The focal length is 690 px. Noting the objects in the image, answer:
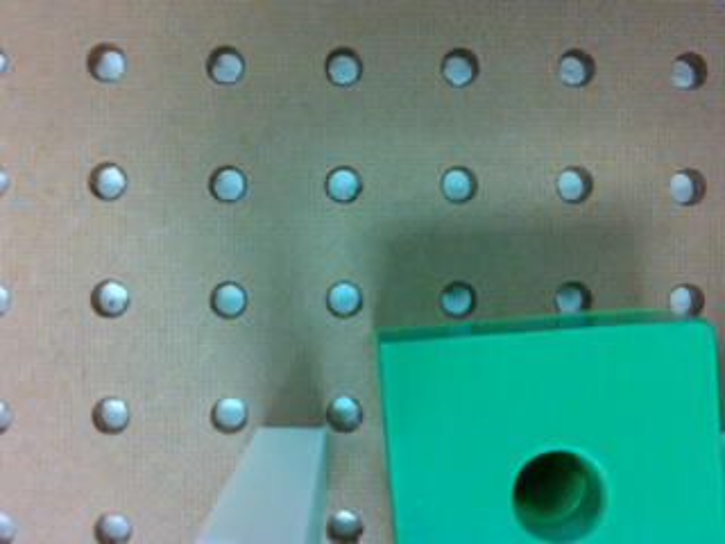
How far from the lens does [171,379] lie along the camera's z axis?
0.482 feet

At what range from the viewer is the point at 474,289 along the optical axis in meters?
0.148

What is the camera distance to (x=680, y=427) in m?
0.066

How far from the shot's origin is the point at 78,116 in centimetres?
14.5

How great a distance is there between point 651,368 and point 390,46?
0.097m

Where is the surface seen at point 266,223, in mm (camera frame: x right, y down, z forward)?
(-21, -10, 147)

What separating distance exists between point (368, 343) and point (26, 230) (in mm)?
75

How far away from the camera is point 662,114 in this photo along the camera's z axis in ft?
0.489

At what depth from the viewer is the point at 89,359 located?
14.6 cm

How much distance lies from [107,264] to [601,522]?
10.7 centimetres

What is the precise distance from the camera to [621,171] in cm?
14.9

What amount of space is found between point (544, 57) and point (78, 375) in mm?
118

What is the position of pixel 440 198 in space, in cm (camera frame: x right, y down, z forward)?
(1.6, -1.5, 14.8)

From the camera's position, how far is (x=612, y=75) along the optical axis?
148 millimetres

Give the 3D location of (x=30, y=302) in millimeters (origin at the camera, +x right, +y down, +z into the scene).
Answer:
(-69, 7, 146)

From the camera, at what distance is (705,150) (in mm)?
150

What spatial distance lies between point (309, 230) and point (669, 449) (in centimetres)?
9.3
